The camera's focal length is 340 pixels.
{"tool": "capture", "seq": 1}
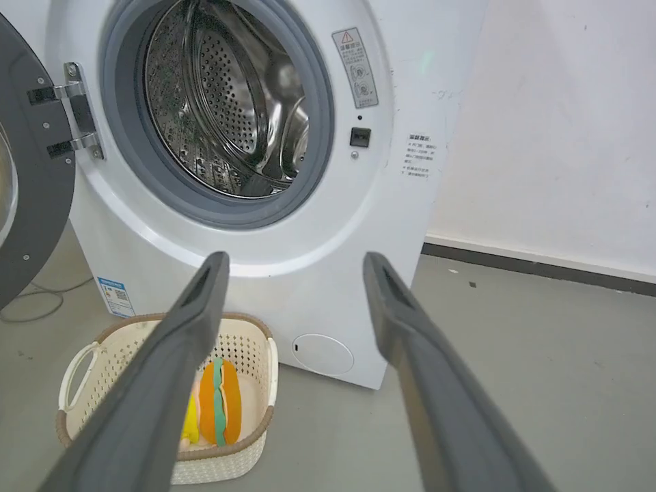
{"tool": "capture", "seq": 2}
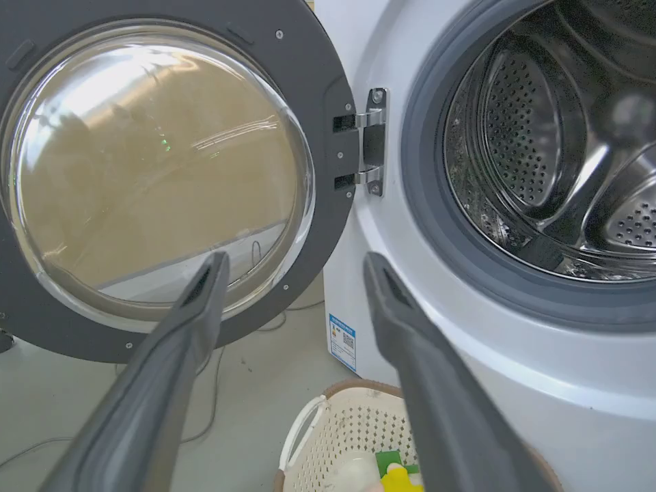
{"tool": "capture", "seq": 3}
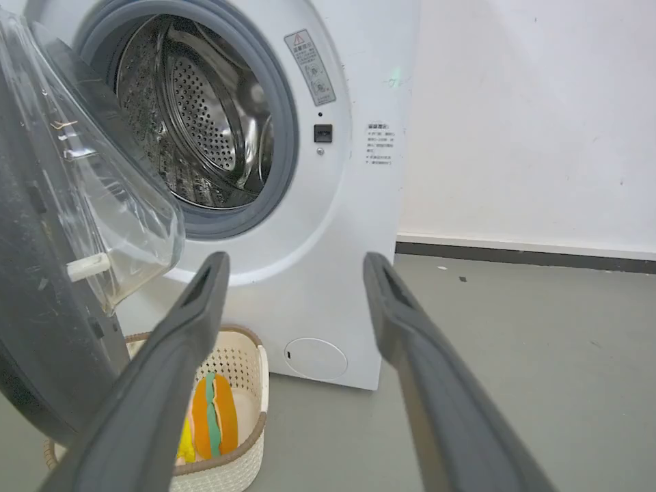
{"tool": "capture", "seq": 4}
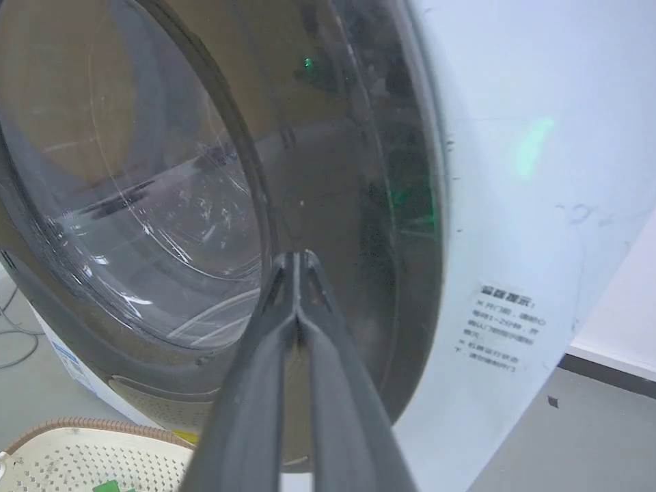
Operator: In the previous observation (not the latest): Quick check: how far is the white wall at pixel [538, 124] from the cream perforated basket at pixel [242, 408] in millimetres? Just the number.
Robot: 890
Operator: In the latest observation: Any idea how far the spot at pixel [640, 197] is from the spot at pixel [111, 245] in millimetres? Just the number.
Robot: 415
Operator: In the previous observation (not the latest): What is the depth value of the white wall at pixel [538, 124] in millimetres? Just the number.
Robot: 821
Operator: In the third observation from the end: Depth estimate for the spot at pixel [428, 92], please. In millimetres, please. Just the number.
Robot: 385
